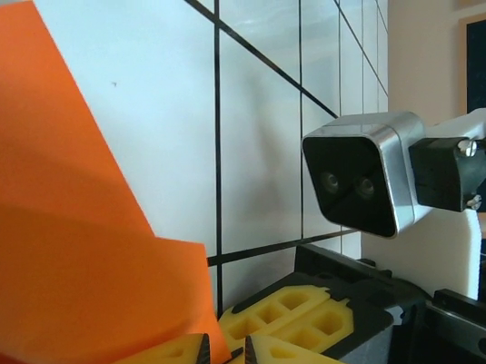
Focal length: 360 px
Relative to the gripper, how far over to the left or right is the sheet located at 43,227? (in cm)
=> Close to 4.3 cm left.
